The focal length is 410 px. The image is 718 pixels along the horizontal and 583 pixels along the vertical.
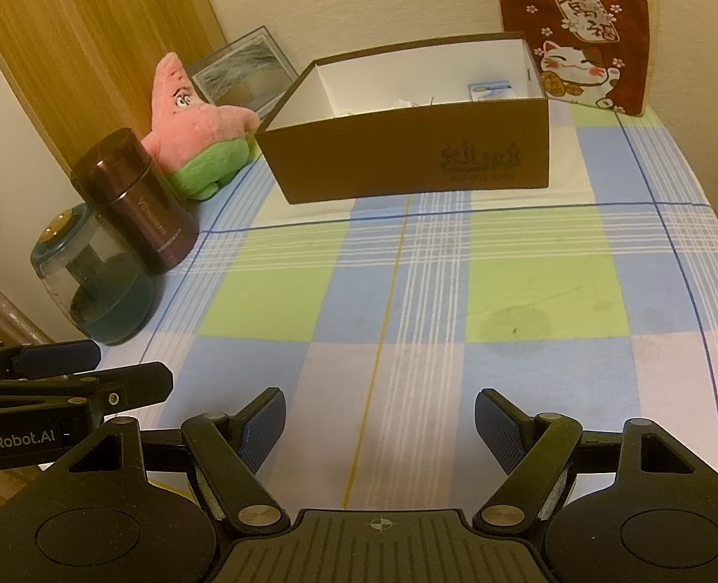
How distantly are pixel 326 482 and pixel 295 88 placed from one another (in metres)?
0.522

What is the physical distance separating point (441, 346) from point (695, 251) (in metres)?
0.291

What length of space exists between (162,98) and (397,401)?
0.580 m

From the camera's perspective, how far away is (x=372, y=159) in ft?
1.523

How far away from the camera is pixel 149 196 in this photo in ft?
1.573

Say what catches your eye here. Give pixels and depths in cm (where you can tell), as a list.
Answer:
- dark maroon flask (135, 201): 46.5 cm
- small blue-white carton (493, 91)
- pink star plush (199, 129): 55.7 cm
- brown cardboard box (410, 157): 45.2 cm
- teal-lidded glass jar (93, 285)
- red lucky-cat cushion (576, 40): 45.8 cm

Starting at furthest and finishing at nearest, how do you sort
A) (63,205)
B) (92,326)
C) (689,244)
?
1. (63,205)
2. (92,326)
3. (689,244)

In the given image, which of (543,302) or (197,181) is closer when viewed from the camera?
(543,302)

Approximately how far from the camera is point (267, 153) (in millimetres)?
488

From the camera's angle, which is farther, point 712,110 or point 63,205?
point 712,110

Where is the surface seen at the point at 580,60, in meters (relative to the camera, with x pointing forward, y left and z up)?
(0.478, -0.321, 0.342)

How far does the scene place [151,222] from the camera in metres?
0.496

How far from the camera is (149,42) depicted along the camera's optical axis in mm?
558

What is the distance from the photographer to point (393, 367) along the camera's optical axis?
352mm

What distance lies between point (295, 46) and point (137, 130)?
391 mm

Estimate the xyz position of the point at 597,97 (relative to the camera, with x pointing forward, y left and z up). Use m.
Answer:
(0.500, -0.356, 0.295)

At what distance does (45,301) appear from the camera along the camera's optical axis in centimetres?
81.6

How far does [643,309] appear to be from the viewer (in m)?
0.309
